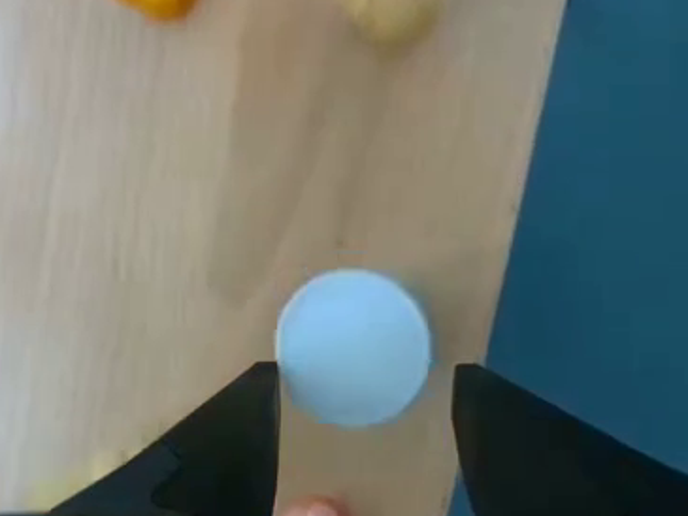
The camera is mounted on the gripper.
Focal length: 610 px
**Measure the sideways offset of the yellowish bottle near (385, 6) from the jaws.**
7 mm to the right

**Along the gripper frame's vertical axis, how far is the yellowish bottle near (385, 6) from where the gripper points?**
68 mm up

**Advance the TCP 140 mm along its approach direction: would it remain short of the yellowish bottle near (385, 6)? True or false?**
False

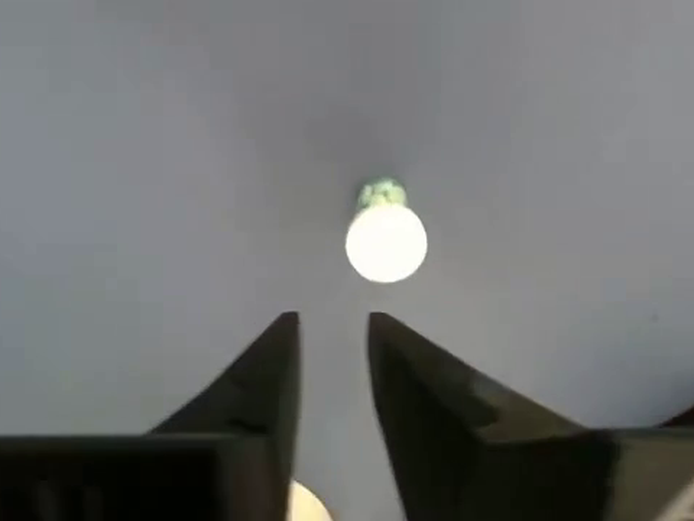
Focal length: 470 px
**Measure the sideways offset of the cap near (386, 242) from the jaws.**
18 mm to the right

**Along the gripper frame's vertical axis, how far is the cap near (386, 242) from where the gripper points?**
6 mm up

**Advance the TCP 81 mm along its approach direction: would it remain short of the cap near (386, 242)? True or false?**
False

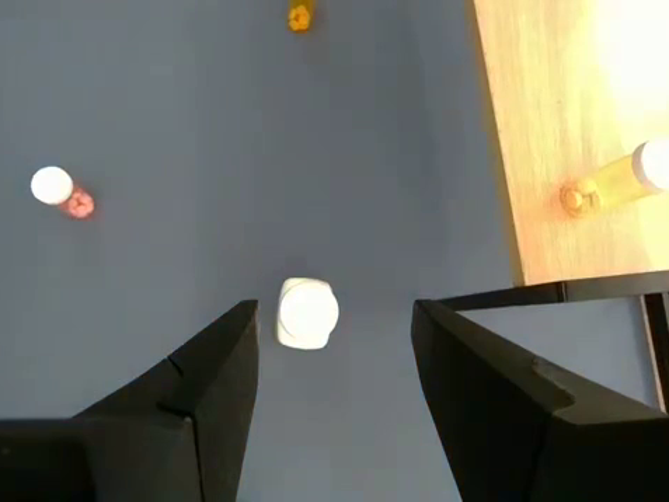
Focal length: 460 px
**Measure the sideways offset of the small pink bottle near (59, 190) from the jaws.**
184 mm to the left

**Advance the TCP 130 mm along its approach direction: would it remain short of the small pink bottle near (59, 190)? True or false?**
True

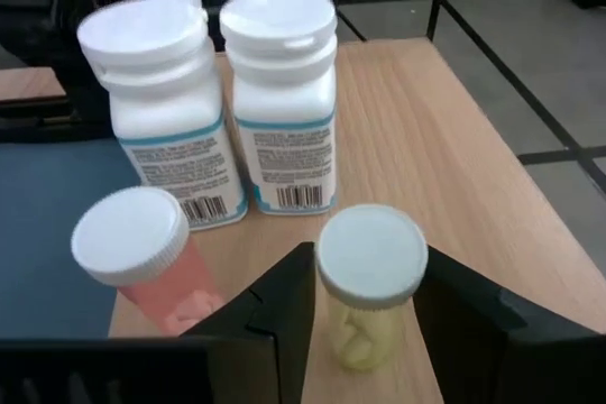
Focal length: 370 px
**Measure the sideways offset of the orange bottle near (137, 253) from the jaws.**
58 mm to the left

